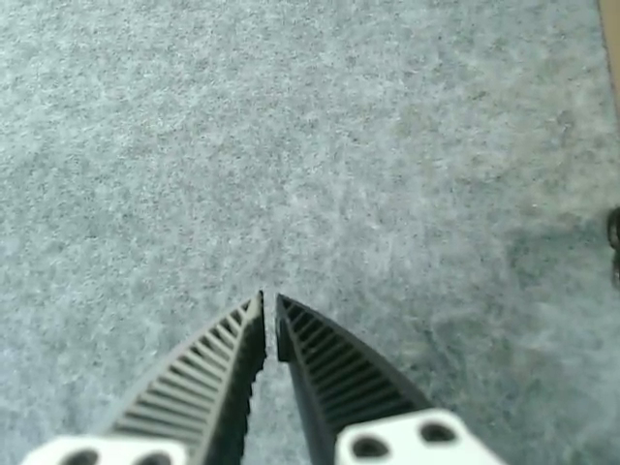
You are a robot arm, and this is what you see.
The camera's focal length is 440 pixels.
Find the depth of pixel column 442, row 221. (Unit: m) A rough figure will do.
Its depth is about 0.21 m.
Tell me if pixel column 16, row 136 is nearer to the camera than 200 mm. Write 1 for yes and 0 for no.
0
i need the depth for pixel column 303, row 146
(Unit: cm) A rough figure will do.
Around 23 cm.
